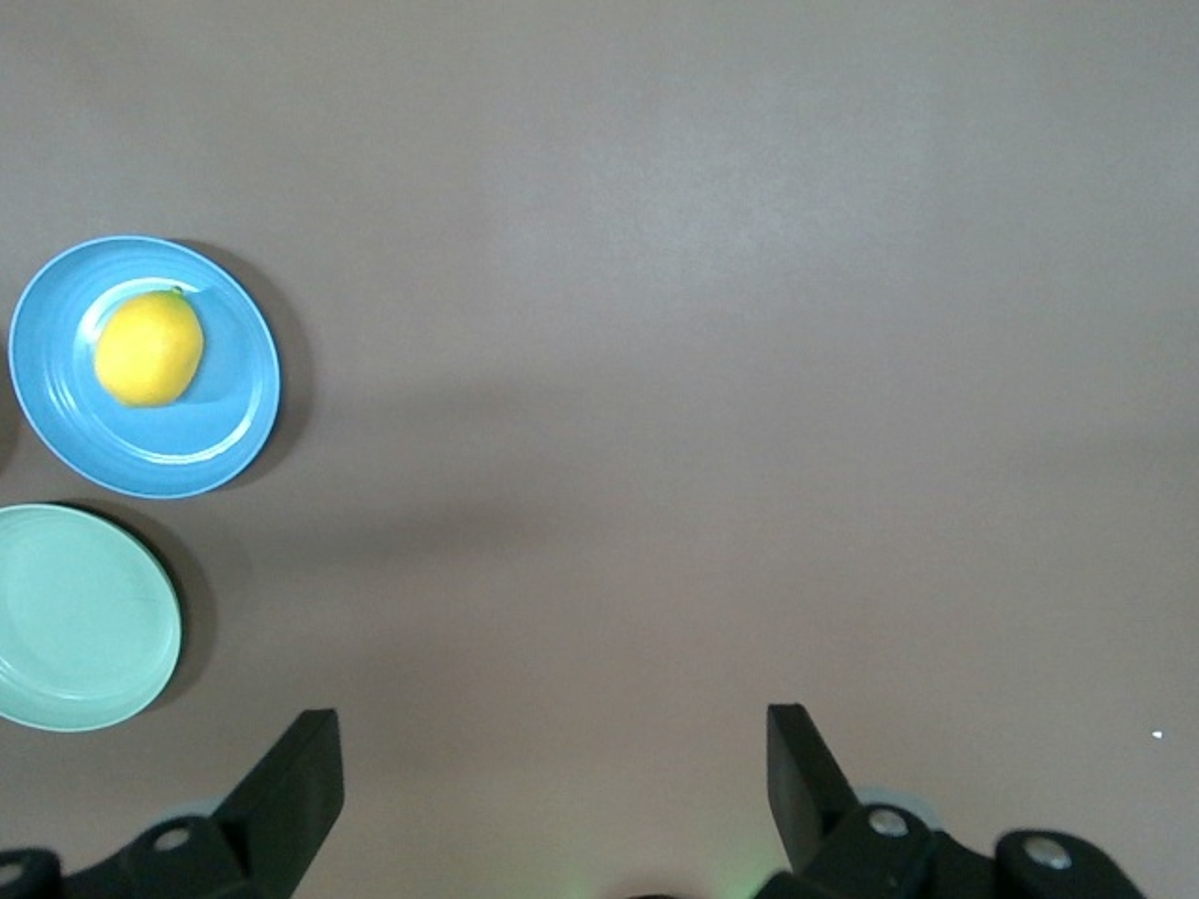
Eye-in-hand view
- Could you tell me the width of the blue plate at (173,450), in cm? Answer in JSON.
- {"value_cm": 20.2}
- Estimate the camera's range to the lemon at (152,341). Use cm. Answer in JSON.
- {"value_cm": 50.2}
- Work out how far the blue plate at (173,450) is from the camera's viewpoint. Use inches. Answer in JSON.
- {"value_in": 22.7}
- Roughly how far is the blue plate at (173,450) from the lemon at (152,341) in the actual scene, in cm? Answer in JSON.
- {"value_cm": 11.0}
